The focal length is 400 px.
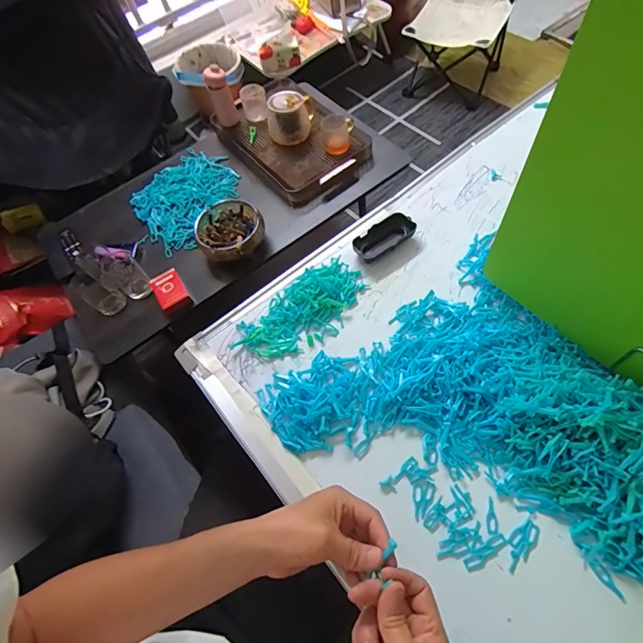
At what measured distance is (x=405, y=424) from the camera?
515 mm

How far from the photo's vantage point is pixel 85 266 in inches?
32.95

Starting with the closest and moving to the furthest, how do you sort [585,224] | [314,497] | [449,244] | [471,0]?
[314,497]
[585,224]
[449,244]
[471,0]

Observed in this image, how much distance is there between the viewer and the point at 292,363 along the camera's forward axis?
58.6 cm

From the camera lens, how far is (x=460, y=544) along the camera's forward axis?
17.42 inches

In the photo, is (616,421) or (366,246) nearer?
(616,421)

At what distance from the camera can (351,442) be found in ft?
1.687

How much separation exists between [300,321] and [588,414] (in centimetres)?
38.9

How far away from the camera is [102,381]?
0.824 m

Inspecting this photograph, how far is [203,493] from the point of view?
0.650 metres

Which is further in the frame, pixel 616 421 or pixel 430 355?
pixel 430 355

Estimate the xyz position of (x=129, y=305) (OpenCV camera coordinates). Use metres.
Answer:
(-0.404, -0.033, 0.863)

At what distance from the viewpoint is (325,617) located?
510 mm

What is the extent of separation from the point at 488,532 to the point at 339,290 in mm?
377

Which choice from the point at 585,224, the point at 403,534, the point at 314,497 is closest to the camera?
the point at 314,497

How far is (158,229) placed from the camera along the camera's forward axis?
93.4cm

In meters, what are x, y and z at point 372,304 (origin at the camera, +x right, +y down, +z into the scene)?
(0.081, -0.026, 0.617)

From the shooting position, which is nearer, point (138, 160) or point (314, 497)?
point (314, 497)

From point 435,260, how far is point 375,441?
0.313 metres

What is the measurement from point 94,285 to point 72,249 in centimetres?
10.2

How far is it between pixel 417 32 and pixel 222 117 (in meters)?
0.944

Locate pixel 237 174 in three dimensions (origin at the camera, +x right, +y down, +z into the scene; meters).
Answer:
(-0.199, -0.353, 0.972)

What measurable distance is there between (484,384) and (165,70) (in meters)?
1.710
